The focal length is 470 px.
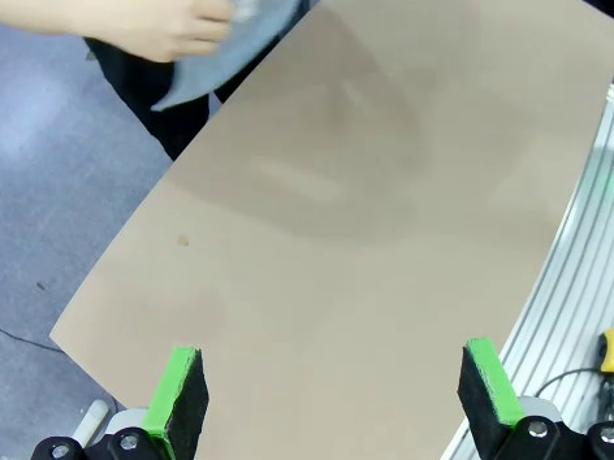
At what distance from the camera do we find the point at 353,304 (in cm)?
67.7

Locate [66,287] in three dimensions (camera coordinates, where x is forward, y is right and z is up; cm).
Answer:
(164.0, -91.9, -22.0)

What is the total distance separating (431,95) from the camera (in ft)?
2.61

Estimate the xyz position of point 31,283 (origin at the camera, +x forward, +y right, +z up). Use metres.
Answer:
(1.650, -1.095, -0.214)

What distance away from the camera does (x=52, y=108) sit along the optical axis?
1.93 meters

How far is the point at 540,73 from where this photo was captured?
80.8cm

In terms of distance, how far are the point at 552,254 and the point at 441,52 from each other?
0.45 m

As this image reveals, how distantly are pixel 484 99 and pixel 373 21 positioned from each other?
10.54 inches

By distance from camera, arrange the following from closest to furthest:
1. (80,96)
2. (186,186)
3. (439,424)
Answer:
(439,424) < (186,186) < (80,96)

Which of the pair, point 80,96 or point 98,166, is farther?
point 80,96

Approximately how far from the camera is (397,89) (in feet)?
2.63

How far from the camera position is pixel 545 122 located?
77.0 cm

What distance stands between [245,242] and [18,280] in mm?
1436

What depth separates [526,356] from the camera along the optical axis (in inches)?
30.20

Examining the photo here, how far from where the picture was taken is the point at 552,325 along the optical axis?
2.571 ft

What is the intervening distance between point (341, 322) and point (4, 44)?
2561mm

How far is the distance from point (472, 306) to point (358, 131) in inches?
13.33

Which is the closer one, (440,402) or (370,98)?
(440,402)

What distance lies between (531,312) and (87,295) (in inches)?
30.40

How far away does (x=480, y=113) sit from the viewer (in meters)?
0.78

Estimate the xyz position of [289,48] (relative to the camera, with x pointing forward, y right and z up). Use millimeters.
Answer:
(843, -36, 340)

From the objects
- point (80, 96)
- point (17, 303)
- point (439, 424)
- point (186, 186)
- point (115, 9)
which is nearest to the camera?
point (115, 9)

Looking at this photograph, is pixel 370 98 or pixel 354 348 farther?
pixel 370 98
